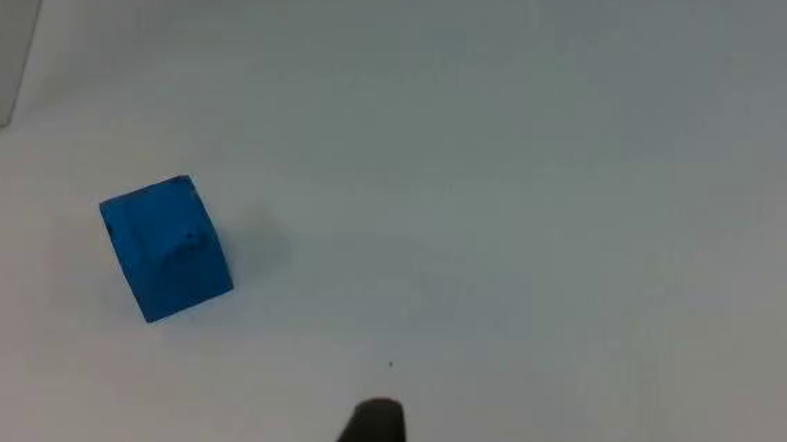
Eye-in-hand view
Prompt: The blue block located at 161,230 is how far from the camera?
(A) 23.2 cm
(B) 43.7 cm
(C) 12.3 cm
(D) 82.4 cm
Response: B

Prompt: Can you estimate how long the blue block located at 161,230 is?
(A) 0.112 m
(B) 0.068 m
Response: B

